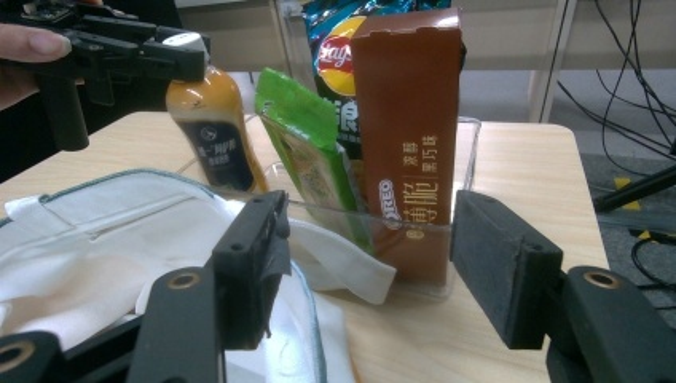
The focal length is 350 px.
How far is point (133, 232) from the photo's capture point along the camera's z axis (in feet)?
0.805

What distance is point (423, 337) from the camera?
248 mm

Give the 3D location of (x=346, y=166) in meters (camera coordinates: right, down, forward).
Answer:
(0.006, -0.017, 0.227)

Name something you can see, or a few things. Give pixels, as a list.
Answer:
- clear tray (466, 160)

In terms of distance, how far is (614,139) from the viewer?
58.48 inches

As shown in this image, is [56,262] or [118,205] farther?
[56,262]

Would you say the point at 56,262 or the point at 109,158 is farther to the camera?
the point at 109,158

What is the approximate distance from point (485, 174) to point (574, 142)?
0.128 meters

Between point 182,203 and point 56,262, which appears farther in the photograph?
point 56,262

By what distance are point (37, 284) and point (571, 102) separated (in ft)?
7.078

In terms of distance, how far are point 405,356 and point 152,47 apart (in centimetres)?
27.8

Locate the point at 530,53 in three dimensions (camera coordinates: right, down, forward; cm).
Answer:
(75.5, -54.5, 135.5)

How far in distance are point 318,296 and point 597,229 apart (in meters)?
0.251

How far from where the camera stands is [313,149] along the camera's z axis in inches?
8.68

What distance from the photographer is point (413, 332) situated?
0.252 metres

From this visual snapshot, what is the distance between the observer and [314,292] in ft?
0.962

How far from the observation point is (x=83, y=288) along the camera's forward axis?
11.46 inches

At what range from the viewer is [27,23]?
0.225 metres
